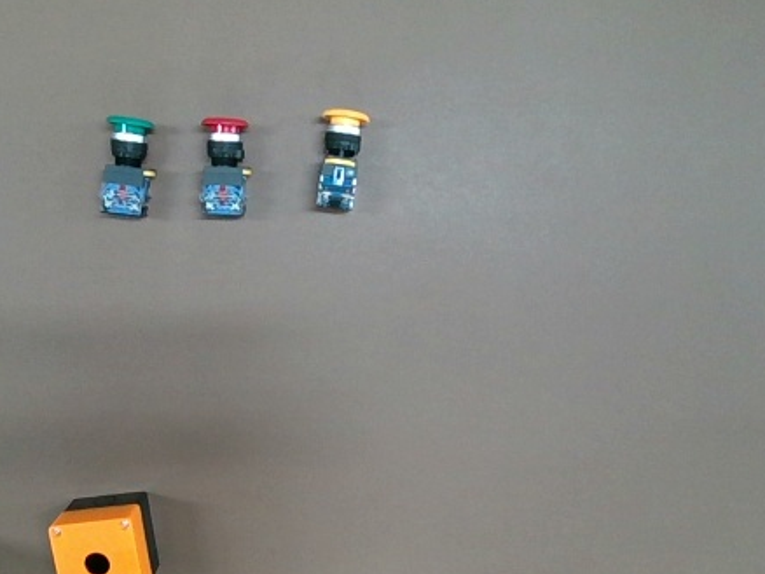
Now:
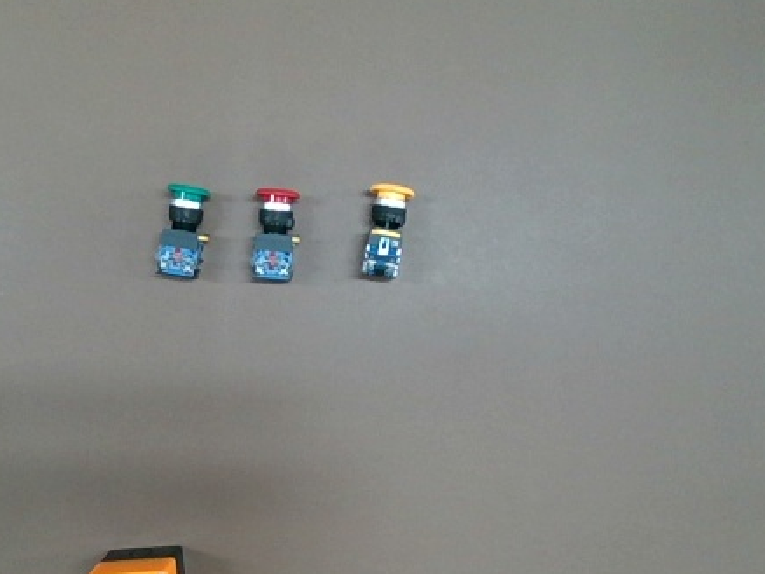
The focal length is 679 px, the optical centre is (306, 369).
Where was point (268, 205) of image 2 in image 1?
[215, 135]
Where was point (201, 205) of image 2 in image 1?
[145, 137]
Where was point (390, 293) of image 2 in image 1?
[347, 226]
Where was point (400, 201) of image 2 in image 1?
[355, 127]
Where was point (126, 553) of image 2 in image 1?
[90, 502]
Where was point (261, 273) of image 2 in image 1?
[211, 208]
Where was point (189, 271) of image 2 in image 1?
[136, 209]
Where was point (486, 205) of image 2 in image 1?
[444, 129]
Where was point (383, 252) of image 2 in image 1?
[338, 182]
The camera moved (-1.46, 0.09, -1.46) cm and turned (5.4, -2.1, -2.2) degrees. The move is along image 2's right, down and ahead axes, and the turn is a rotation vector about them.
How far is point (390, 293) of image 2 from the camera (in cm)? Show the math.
In image 1: (347, 226)
Lens distortion: small
Without the rotation = (347, 226) rotated by (-5.4, 2.1, 2.2) degrees = (375, 294)
Shift in x = 375 - 390 = -15 px
Pixels from centre = 375 - 306 = 69 px
Depth = (focal length * move right - pixels from centre * move ahead) / shift = (679 * (-1.46) - 69 * (-1.46)) / (-15) = (-991.34 - (-100.74)) / (-15) = -890.6 / (-15) = 59.4 cm
